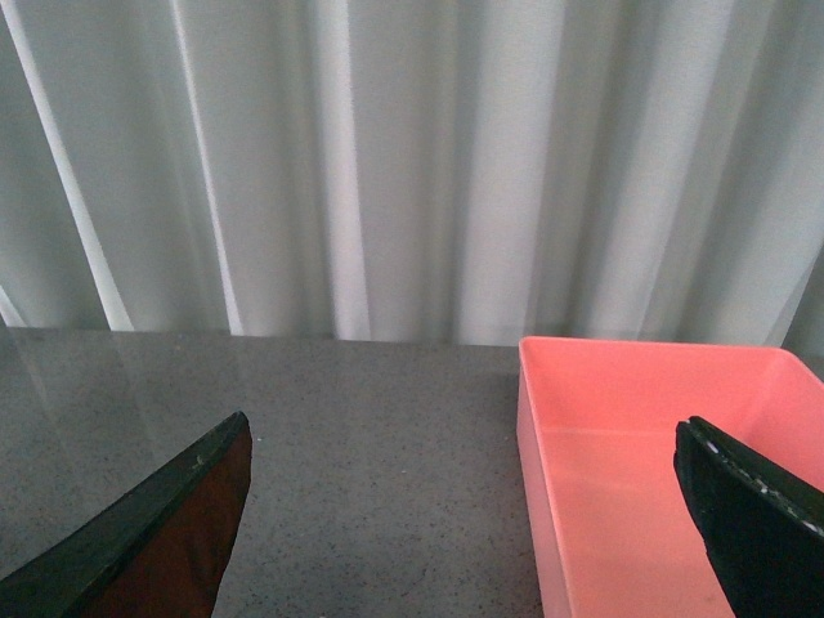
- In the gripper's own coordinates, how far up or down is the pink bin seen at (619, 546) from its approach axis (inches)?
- 11.9 inches down.
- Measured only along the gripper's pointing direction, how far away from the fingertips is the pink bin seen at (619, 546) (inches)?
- Approx. 7.5 inches.
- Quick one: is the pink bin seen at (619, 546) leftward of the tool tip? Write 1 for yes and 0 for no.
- 0
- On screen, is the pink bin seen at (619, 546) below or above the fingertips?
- Below.
